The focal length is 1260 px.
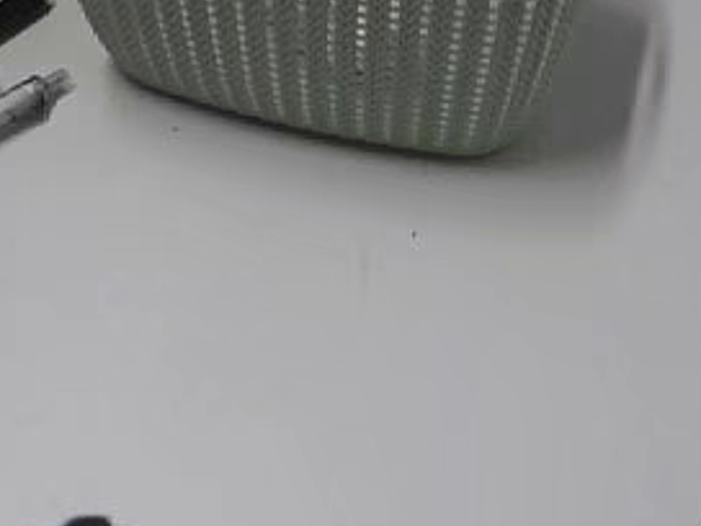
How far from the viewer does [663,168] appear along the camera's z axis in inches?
19.38

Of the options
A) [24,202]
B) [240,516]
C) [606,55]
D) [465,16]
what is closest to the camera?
[240,516]

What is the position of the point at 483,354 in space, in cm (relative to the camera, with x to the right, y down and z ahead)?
(4.5, 3.1, 42.8)

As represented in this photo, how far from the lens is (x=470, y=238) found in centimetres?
46.4

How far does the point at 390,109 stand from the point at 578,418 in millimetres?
136

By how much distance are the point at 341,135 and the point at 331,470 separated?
0.486 ft

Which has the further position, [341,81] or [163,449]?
[341,81]

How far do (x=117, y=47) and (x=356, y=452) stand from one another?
191 millimetres

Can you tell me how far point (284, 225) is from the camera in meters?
0.47

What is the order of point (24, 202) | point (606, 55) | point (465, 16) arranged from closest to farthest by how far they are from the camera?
point (465, 16) < point (24, 202) < point (606, 55)

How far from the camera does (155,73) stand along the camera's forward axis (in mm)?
495

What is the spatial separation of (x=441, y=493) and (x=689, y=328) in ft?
0.37

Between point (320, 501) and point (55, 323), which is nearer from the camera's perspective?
point (320, 501)

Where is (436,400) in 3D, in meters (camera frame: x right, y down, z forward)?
(0.028, 0.046, 0.415)

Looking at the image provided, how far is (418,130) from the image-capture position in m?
0.47

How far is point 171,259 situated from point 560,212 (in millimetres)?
145

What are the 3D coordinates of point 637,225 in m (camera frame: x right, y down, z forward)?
(0.108, -0.014, 0.470)

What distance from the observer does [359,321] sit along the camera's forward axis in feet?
1.43

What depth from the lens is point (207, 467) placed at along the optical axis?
0.40 metres

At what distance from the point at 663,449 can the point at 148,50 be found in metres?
0.24

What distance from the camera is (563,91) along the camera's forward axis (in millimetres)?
521

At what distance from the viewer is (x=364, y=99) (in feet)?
1.53
